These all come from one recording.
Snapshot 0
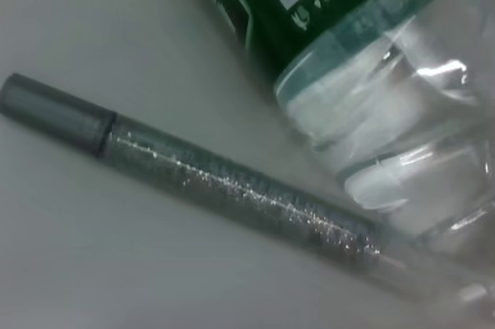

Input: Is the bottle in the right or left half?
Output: right
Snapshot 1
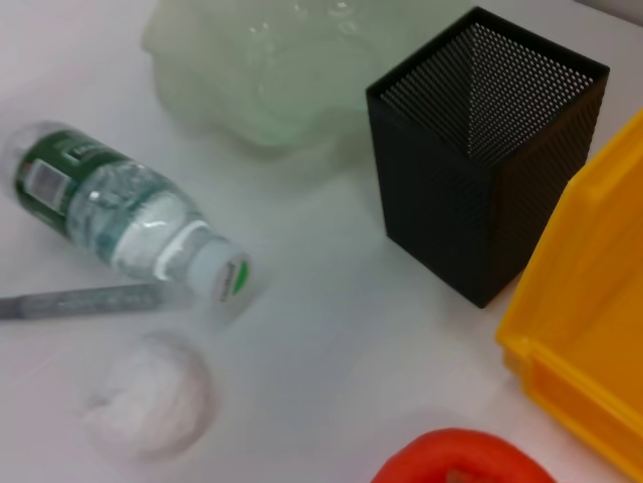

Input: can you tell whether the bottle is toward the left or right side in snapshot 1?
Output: left
